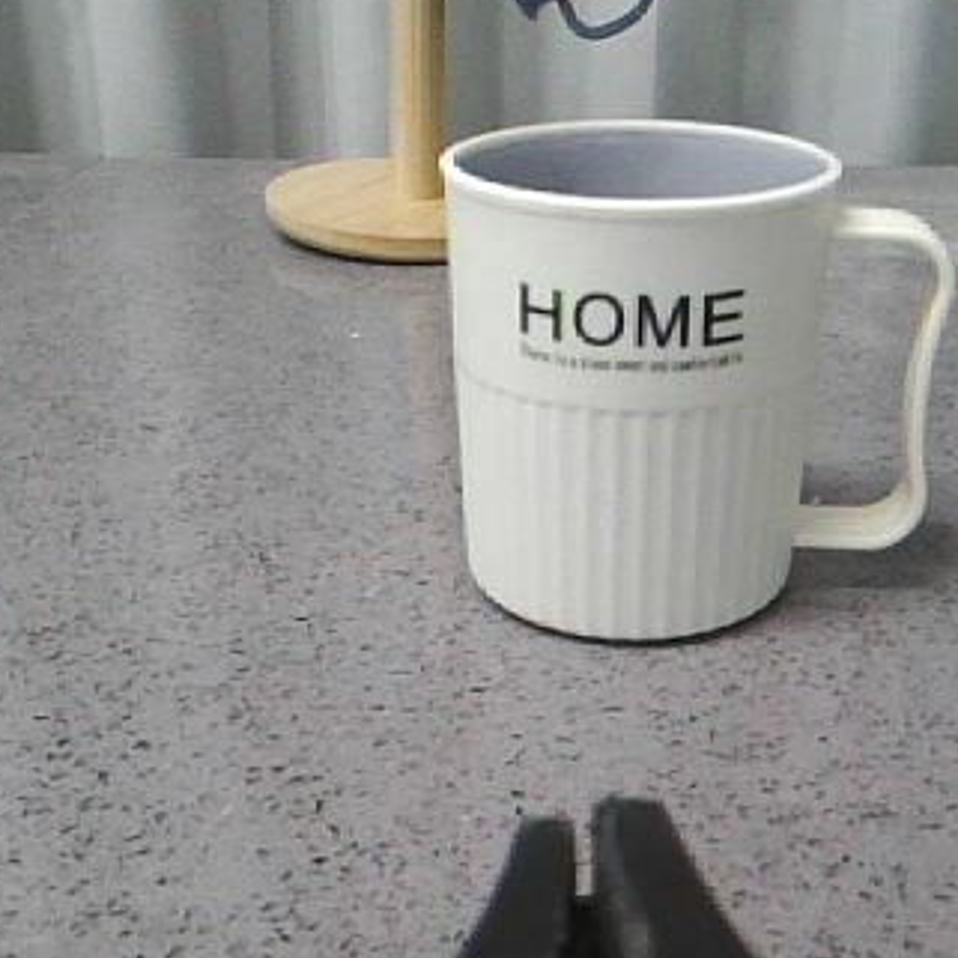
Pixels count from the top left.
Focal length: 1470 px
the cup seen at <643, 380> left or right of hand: Right
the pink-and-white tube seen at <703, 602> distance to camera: Not in frame
